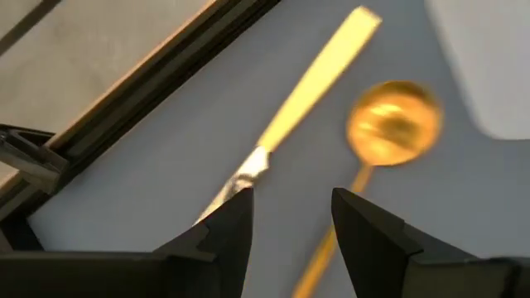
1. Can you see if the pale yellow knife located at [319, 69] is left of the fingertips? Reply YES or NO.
NO
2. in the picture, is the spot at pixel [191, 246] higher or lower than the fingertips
Lower
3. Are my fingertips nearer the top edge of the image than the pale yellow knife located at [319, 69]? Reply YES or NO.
NO
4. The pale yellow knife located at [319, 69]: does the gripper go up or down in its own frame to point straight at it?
Up
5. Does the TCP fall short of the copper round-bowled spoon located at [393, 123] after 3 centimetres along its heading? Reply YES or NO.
YES
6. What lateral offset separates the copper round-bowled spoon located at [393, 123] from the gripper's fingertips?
Right: 67 millimetres
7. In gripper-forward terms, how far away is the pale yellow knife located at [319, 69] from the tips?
89 millimetres
